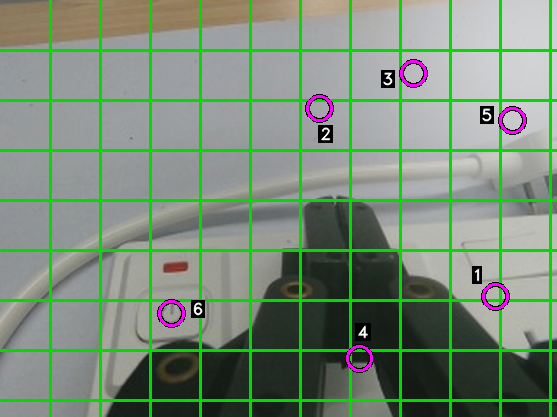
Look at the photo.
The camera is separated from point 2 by 0.19m.
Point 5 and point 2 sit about 0.10m from each other.
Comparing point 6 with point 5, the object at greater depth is point 5.
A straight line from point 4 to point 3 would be 0.18m long.
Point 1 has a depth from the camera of 0.11m.
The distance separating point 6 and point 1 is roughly 0.09m.
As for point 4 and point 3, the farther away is point 3.
